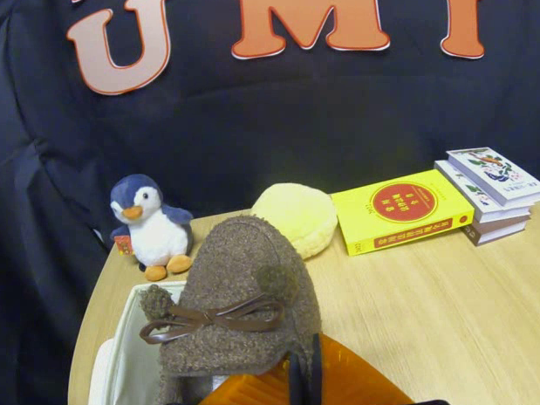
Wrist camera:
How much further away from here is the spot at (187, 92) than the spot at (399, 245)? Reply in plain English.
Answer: The spot at (187, 92) sits 11.4 cm further back.
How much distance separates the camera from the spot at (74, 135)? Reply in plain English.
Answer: Estimated at 67.1 cm.
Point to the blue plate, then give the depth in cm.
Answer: I can't tell, because I don't see any blue plate.
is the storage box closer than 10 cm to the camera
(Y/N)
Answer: N
